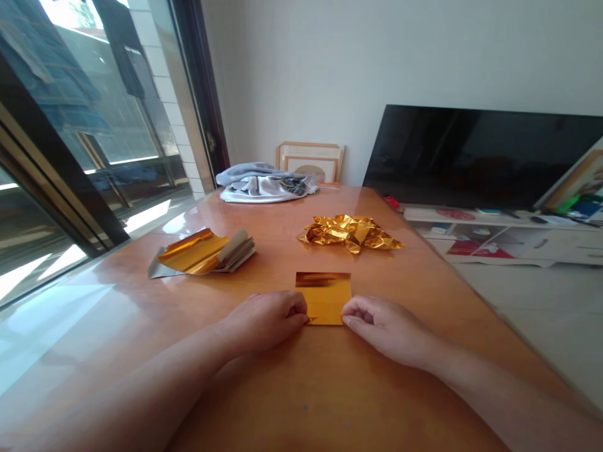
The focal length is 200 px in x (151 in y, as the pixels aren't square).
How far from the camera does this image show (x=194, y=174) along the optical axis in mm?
1450

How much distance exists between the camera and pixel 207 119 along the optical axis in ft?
3.74

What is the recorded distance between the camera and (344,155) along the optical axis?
4.970 feet

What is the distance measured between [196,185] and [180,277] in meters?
1.33

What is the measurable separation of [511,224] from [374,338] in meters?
1.81

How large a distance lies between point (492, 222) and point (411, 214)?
57.5cm

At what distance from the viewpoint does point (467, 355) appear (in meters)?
0.20

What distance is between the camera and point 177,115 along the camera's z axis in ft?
3.85

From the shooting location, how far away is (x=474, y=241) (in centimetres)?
161.9

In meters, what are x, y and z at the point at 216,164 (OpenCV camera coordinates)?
(-0.543, -0.516, 1.308)

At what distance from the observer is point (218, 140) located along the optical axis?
125.6 cm

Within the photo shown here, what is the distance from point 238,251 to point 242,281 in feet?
0.27

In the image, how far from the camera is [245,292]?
364 mm

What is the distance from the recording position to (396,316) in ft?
0.81

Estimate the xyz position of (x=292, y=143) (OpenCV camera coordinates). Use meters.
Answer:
(-0.061, -0.780, 1.473)

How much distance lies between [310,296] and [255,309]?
46.0 cm

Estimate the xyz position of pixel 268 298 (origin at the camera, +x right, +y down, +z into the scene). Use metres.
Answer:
(-0.045, 0.133, 0.270)
